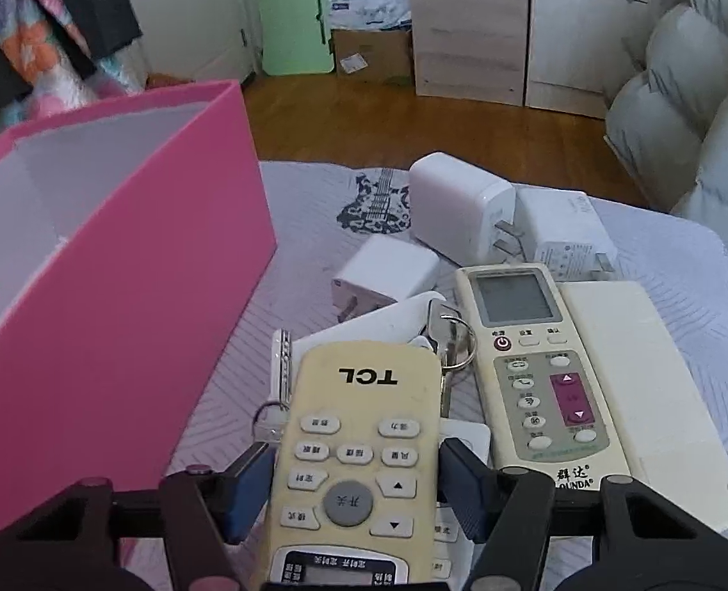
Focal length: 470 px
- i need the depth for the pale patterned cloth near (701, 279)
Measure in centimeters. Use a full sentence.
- From the lens, the pale patterned cloth near (701, 279) is about 25.0 centimeters away.
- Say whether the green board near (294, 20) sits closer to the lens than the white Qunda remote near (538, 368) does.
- no
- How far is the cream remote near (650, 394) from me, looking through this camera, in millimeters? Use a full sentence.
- The z-distance from the camera to the cream remote near (650, 394) is 177 millimeters.
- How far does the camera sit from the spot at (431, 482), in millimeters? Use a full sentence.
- The spot at (431, 482) is at a depth of 115 millimeters.
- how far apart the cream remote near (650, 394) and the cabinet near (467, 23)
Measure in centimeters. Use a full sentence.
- The distance separating the cream remote near (650, 394) and the cabinet near (467, 23) is roughly 183.4 centimeters.
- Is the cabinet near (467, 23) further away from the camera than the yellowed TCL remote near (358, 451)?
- yes
